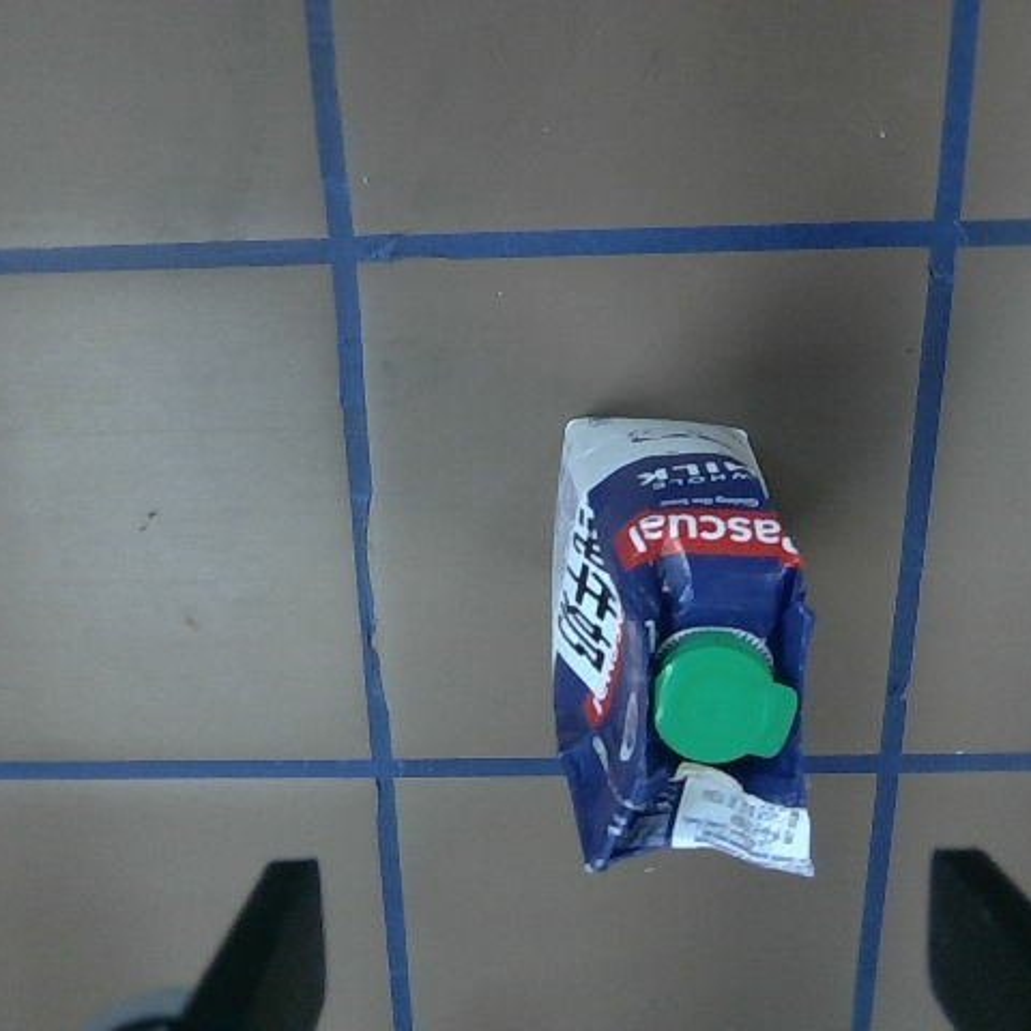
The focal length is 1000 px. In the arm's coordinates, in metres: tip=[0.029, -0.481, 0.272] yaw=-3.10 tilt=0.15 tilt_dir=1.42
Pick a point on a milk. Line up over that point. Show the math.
Milk: at (684, 645)
Where the gripper would land: (598, 576)
Offset right in the picture ~ 0.020 m
Offset up in the picture ~ 0.002 m
Picture right, in the arm's axes = (cos(yaw), sin(yaw)) = (cos(-3.10), sin(-3.10)) = (-0.999, -0.042)
Picture up, in the arm's axes = (-sin(yaw), cos(yaw)) = (0.042, -0.999)
Move = offset right * picture right + offset up * picture up = 0.020 * (-0.999, -0.042) + 0.002 * (0.042, -0.999) = (-0.020, -0.003) m
Target = tip + move = (0.029, -0.481) + (-0.020, -0.003) = (0.009, -0.484) m
Distance to move = sqrt((-0.020)**2 + (-0.003)**2) = 0.02022 m
Lined up before the move (within 0.02 m)? 0.02022 >= 0.02, so no
